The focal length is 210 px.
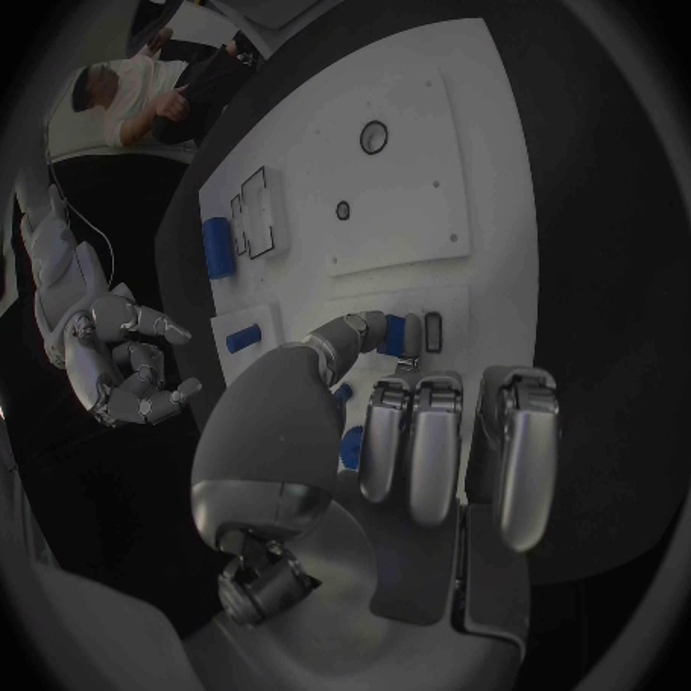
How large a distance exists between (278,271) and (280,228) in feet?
0.125

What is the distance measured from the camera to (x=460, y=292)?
124 mm

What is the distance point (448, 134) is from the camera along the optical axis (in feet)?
0.324

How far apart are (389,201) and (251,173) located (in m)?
0.170

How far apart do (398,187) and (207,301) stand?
0.337 m

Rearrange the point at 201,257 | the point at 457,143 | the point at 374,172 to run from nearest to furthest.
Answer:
1. the point at 457,143
2. the point at 374,172
3. the point at 201,257

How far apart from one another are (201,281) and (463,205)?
1.277 feet

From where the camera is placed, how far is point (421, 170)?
11.4 cm

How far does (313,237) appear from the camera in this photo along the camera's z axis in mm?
176

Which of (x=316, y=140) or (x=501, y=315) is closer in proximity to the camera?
(x=501, y=315)

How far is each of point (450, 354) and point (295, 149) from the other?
0.653ft

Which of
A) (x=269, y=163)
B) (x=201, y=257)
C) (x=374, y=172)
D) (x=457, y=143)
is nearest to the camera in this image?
(x=457, y=143)

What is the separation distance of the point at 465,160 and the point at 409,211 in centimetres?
5.1

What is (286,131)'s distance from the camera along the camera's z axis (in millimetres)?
160

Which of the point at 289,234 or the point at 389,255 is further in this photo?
the point at 289,234

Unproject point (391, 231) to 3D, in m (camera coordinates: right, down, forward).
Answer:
(0.032, -0.064, 0.136)

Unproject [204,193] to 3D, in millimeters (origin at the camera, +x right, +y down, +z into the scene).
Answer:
(-217, -187, 244)

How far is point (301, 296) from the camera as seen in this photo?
0.199 metres

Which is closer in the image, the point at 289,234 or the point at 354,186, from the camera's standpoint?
the point at 354,186

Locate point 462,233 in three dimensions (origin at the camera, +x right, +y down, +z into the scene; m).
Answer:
(0.074, -0.058, 0.113)

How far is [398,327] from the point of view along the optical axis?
13.8 centimetres

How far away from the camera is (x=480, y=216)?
0.360ft

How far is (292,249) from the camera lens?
0.191 m
